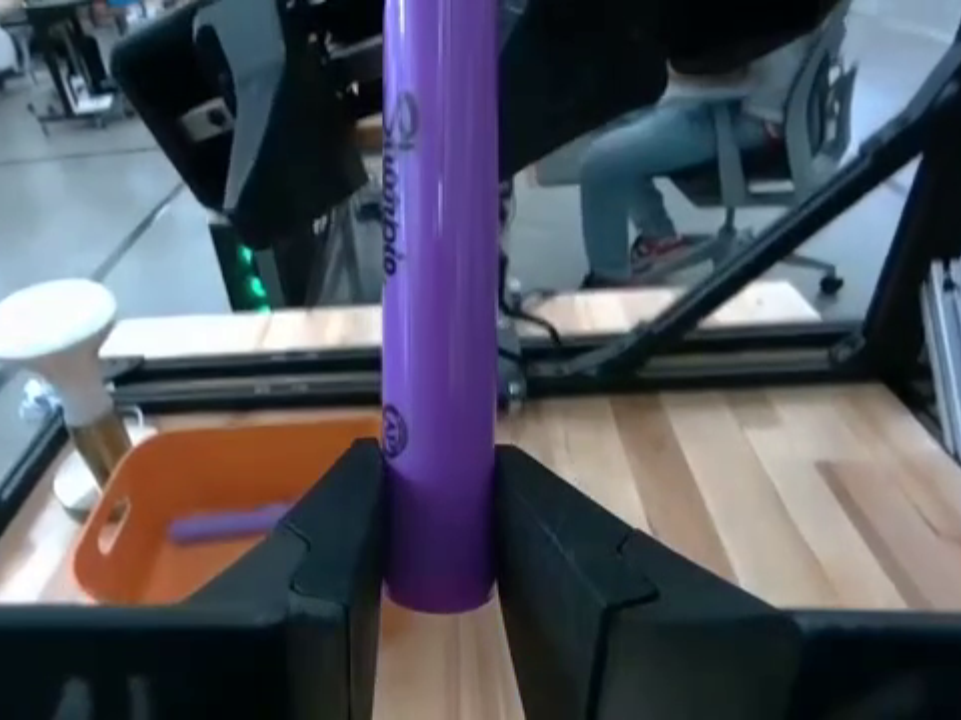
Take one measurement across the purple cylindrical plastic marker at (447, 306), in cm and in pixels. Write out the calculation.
Actual size ≈ 1.6 cm
Edge pixels: (385, 306), (495, 306)
Size in the image = 495 - 385 = 110 px
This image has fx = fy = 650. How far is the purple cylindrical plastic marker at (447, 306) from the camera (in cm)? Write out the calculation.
Depth = focal length * actual size / size in the image = 650 * 1.6 / 110 = 9.5 cm
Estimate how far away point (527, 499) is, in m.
0.085
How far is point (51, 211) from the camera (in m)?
4.030
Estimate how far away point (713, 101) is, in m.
1.852
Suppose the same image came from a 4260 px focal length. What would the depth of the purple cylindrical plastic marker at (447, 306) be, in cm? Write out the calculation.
Depth = focal length * actual size / size in the image = 4260 * 1.6 / 110 = 62.0 cm
